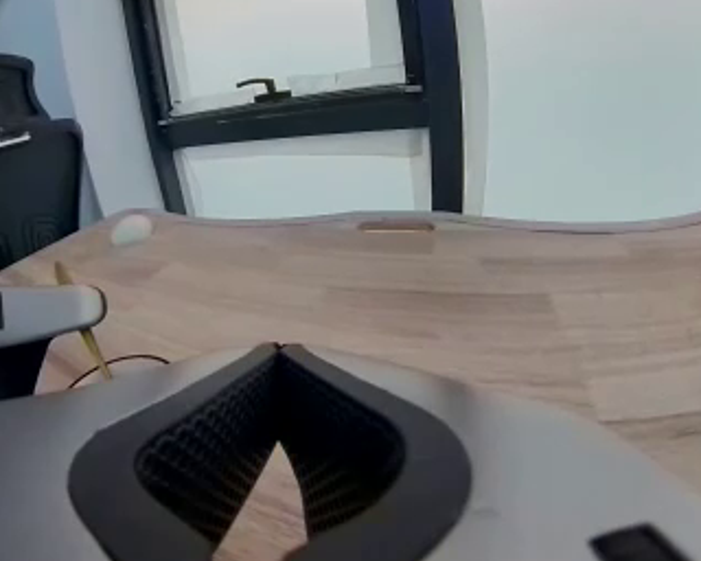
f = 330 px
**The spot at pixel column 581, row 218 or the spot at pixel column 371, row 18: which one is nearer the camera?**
The spot at pixel column 371, row 18.

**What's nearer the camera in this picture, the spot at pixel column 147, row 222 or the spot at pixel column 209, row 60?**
The spot at pixel column 147, row 222.

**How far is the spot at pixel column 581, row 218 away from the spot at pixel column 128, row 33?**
138.9 cm.

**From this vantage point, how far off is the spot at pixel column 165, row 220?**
59.8 cm.

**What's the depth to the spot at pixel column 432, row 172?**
71.6 cm.

